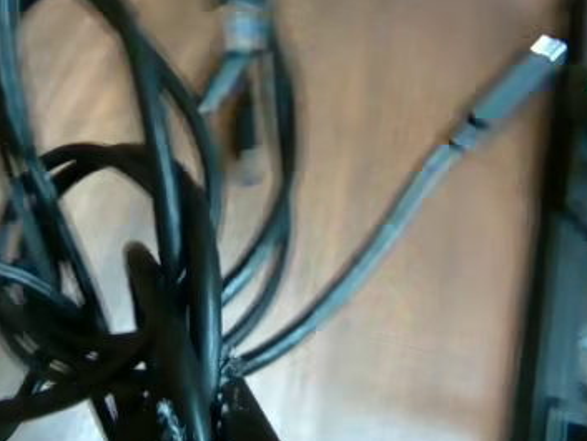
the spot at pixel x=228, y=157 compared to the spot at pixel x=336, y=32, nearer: the spot at pixel x=228, y=157
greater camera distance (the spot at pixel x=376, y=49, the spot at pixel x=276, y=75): the spot at pixel x=376, y=49
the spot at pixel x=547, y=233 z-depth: 42 centimeters
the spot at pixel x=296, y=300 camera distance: 25 centimeters
